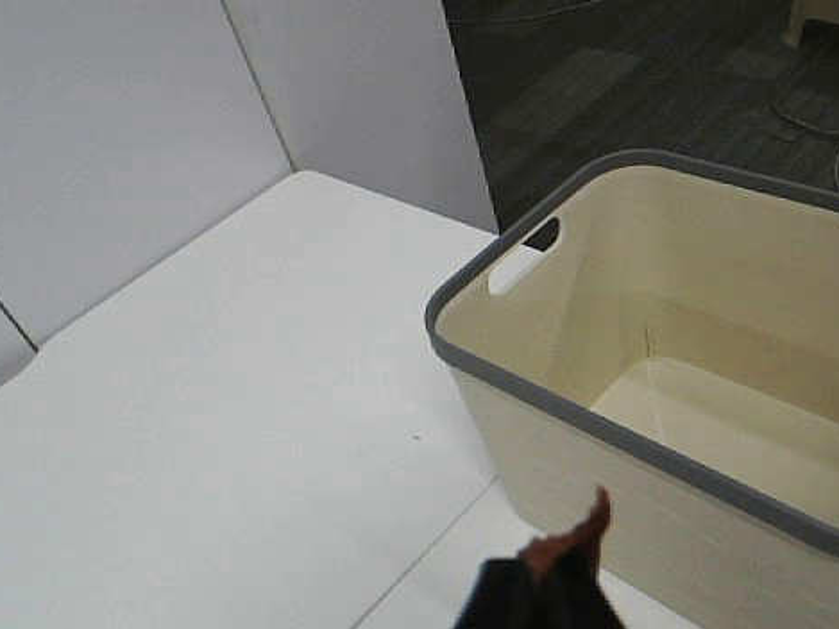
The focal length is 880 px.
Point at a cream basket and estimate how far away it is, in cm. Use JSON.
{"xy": [677, 469], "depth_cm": 47.4}
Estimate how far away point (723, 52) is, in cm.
274.5
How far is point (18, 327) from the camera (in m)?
1.012
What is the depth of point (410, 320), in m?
0.943
